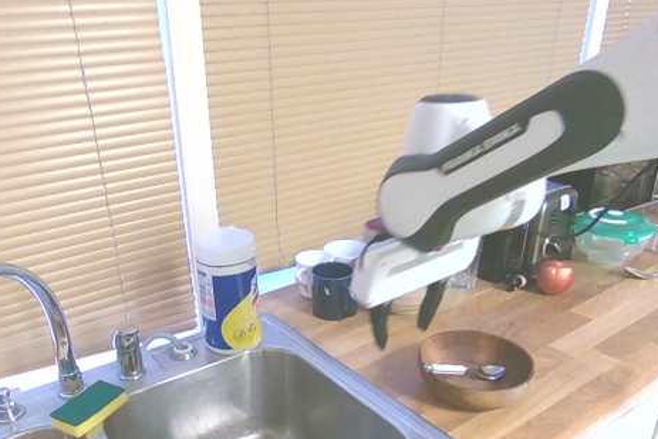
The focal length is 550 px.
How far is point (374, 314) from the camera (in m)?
0.765
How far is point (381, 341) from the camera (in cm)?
77.9
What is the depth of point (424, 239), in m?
0.545
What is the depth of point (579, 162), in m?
0.422
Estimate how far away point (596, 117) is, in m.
0.392
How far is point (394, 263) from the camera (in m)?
0.696
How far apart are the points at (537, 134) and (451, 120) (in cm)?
18.7
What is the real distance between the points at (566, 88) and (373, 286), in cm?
33.7
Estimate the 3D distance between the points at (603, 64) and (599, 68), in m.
0.004
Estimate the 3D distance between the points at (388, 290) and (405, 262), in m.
0.042
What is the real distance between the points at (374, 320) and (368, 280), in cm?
10.3
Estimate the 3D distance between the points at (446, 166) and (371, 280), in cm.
21.8
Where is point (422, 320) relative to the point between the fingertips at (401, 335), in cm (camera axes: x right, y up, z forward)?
3.5, 2.2, 1.1
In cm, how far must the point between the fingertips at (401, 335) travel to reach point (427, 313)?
5.0
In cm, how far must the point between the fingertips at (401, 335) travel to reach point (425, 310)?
5.2
